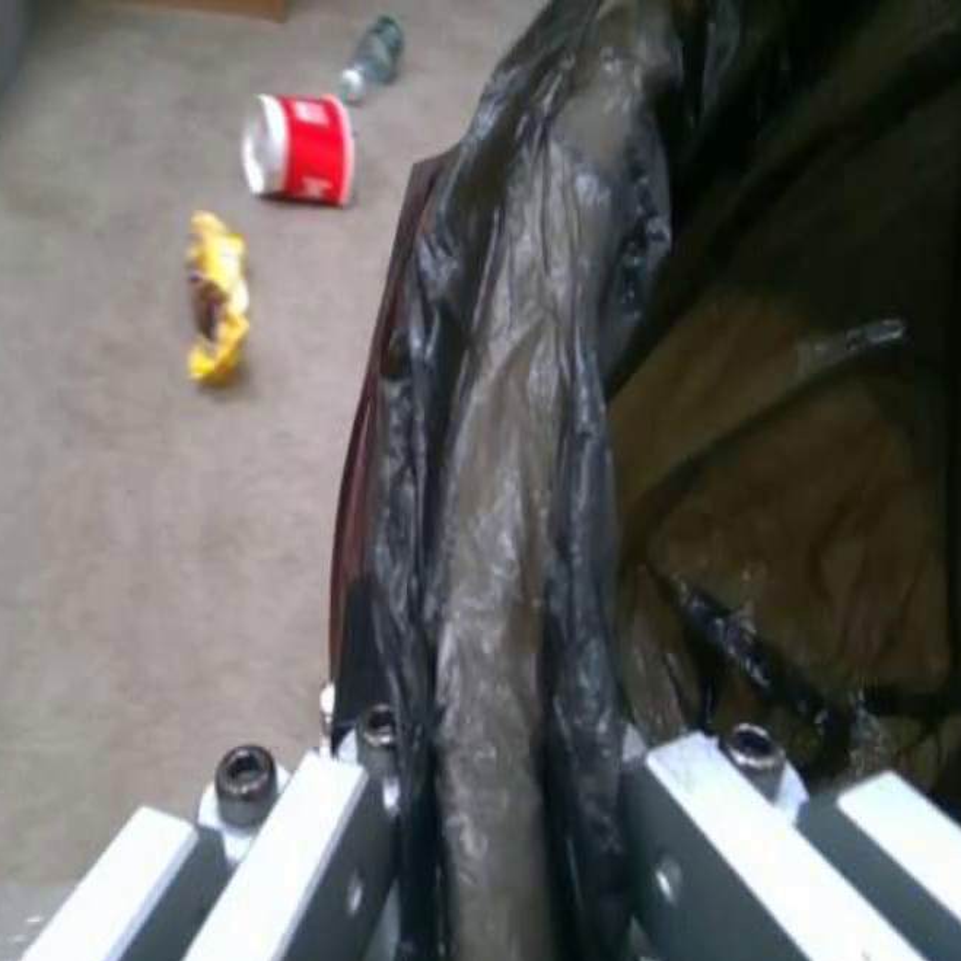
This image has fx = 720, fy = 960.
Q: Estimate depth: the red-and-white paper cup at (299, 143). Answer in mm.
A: 846 millimetres
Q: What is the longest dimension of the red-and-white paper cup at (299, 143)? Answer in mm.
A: 141 millimetres
